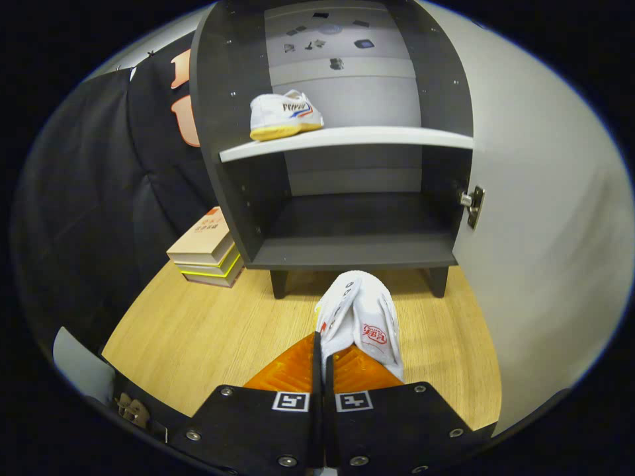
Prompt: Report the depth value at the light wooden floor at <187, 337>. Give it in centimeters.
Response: The depth is 32.6 centimeters.

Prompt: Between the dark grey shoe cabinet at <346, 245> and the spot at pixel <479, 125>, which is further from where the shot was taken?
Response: The dark grey shoe cabinet at <346, 245> is farther.

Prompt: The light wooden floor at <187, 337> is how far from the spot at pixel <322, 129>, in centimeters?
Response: 51.9 centimeters

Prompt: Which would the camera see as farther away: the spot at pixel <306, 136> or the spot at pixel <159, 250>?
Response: The farther one is the spot at pixel <159, 250>.

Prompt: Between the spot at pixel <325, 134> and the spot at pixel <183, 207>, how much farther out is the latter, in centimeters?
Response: Something like 48.3 centimeters.

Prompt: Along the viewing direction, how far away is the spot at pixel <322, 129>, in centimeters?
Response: Its depth is about 34.6 centimeters.

